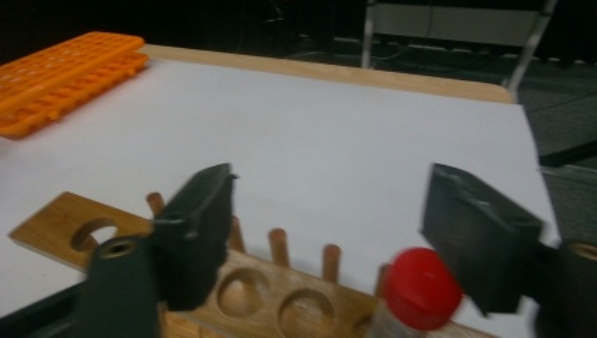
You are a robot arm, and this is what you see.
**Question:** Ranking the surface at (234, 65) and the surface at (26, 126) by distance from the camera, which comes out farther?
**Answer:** The surface at (234, 65)

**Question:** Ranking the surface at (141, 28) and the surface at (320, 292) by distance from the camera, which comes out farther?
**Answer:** The surface at (141, 28)

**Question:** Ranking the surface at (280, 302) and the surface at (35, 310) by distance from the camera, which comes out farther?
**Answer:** The surface at (280, 302)

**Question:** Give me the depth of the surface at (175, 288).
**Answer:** Roughly 7.2 cm

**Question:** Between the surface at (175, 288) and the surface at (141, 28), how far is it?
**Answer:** Roughly 178.1 cm

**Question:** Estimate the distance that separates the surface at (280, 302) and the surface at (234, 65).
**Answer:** Roughly 50.0 cm

